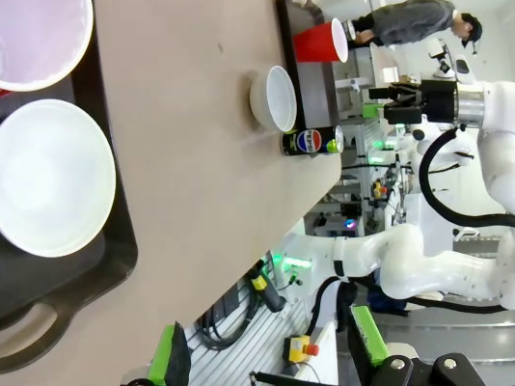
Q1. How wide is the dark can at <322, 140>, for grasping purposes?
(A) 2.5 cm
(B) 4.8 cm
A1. B

